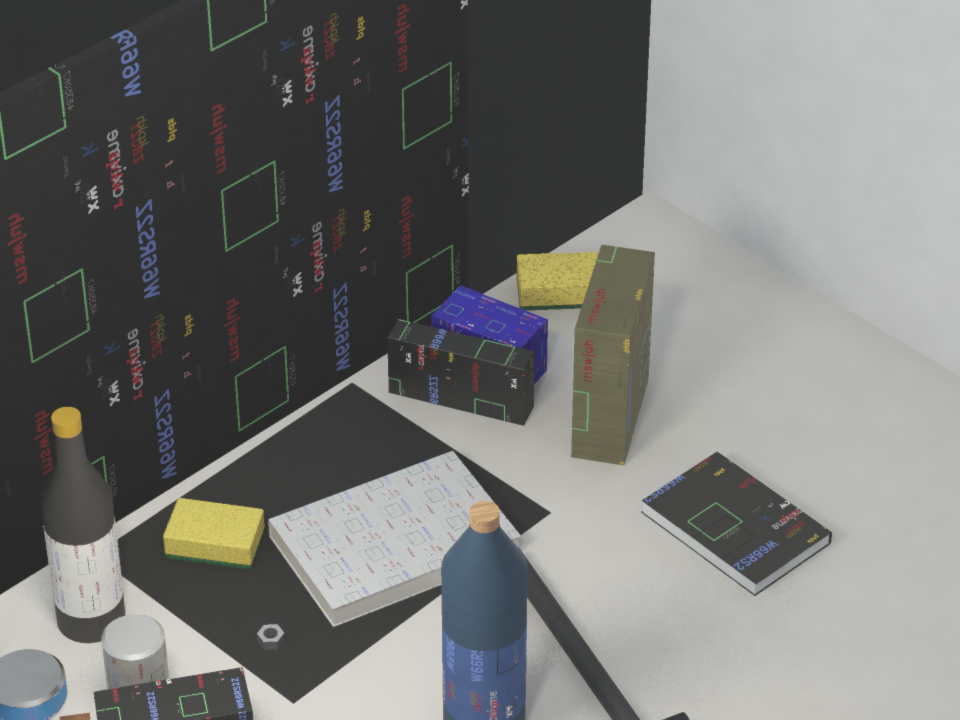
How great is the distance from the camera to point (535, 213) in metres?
4.817

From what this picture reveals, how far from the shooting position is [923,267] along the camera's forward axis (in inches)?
137.91

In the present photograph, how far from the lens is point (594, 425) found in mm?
3398

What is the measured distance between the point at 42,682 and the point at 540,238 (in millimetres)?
1820

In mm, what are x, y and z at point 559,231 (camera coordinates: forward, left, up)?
(4781, -130, 209)

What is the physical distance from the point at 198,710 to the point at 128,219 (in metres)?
0.877

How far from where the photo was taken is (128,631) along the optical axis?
3060mm

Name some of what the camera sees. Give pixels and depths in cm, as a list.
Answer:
- sponge (554,280): 362.6 cm

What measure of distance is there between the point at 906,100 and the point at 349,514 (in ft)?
2.625

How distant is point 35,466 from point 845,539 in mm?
1086

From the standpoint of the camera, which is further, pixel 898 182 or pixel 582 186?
pixel 582 186

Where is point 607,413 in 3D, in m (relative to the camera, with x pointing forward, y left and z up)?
(3.381, -0.147, -0.062)

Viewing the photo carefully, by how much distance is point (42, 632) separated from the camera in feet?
10.588

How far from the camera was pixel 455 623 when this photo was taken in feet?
9.787

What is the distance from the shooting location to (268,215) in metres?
3.875

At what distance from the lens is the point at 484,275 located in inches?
184.88

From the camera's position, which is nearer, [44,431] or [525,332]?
[525,332]

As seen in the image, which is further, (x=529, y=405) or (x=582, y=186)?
(x=582, y=186)
